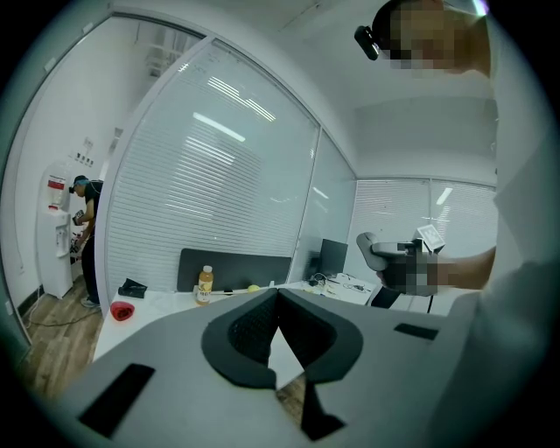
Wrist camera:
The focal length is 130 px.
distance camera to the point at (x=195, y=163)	533 millimeters
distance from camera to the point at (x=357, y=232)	1737 millimeters
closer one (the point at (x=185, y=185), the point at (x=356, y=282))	The point at (x=185, y=185)
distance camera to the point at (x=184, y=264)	530 millimeters
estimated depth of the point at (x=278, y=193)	892 millimeters
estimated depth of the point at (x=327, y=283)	1190 millimeters
